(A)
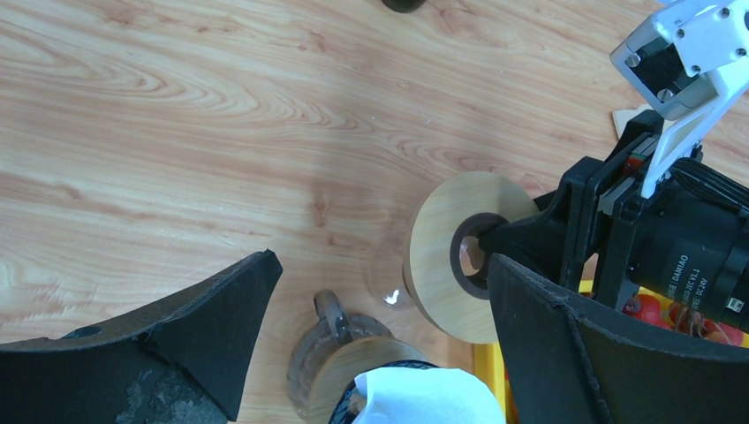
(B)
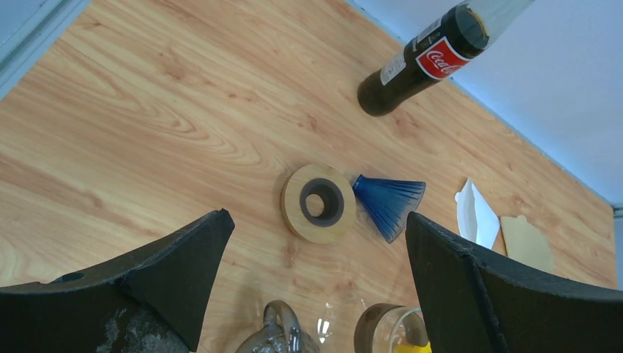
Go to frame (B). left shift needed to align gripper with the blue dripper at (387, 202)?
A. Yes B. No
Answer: B
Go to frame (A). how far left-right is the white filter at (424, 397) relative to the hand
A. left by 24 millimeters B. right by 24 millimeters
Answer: B
